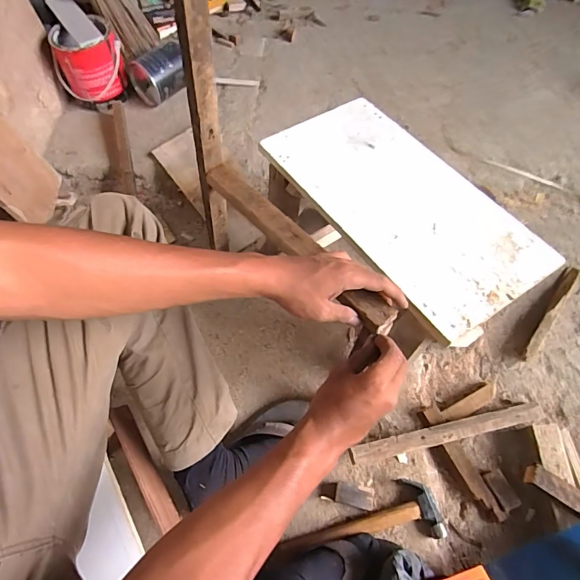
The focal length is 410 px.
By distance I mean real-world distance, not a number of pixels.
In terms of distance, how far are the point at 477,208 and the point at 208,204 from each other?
0.399 m

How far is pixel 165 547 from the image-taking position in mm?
288

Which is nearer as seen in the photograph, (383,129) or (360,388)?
(360,388)

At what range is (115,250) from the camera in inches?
13.10

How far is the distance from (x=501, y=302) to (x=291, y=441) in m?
0.334

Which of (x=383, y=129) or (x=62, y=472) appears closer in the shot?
(x=62, y=472)

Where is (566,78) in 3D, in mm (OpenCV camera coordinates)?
(711, -541, 1164)

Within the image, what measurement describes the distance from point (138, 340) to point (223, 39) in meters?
1.081

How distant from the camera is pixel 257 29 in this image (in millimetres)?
1284

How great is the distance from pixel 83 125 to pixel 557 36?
52.06 inches

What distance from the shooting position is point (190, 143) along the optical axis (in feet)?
3.284

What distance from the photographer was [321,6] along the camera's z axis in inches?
53.10

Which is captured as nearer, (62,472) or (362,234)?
(62,472)

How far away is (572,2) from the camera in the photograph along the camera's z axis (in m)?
1.353

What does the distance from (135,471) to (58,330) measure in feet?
0.893

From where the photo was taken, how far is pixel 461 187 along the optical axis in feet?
2.122

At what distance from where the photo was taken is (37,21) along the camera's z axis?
3.302 feet

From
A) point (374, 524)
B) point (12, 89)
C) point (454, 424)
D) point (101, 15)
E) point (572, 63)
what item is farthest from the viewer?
point (572, 63)

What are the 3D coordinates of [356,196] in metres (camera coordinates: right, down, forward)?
(0.093, -0.131, 0.607)

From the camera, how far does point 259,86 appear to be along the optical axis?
1.135m

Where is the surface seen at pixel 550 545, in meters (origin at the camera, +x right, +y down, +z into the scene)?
(0.370, 0.368, 0.578)

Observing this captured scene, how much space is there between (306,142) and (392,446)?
1.642 ft

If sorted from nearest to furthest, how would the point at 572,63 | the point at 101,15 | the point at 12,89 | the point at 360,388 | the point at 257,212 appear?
the point at 360,388
the point at 257,212
the point at 12,89
the point at 101,15
the point at 572,63
